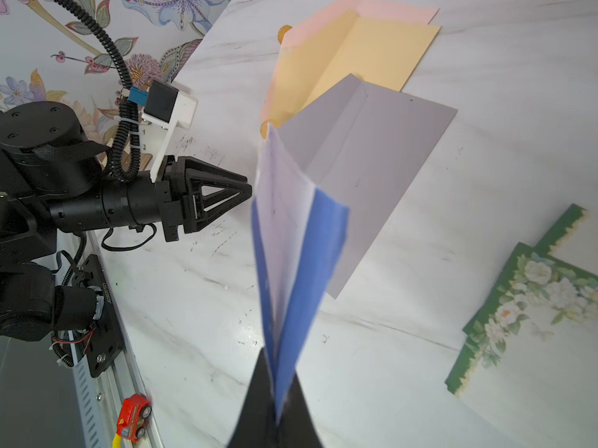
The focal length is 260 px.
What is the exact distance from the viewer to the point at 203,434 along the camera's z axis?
0.961 ft

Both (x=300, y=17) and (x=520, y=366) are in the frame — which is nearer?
(x=520, y=366)

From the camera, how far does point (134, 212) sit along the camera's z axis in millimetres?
243

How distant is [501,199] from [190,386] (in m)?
0.379

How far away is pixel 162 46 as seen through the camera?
1.774 feet

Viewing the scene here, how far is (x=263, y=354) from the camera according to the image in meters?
0.091

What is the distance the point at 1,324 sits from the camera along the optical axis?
286mm

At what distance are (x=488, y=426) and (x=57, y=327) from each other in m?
0.507

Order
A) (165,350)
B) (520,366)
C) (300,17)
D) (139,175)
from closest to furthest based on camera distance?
(520,366) < (139,175) < (165,350) < (300,17)

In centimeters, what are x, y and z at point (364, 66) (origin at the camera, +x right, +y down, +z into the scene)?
(8.2, -18.7, 33.7)

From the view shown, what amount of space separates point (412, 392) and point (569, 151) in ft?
0.747

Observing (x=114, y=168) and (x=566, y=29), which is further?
(x=566, y=29)

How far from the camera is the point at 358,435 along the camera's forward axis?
240 millimetres

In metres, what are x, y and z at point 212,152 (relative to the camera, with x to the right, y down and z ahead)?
(-0.144, -0.110, 0.414)

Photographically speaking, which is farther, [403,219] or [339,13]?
[339,13]

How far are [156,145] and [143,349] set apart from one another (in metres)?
0.283

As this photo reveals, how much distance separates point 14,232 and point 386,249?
13.51 inches

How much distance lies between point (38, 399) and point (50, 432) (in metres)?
0.072

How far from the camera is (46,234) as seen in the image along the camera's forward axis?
221 millimetres

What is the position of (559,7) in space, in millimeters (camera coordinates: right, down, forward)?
(248, -194, 271)

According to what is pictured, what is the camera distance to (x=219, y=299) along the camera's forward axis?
0.332 m

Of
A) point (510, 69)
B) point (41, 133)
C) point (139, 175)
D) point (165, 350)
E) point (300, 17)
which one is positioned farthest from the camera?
point (300, 17)

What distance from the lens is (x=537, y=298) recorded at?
0.220 m
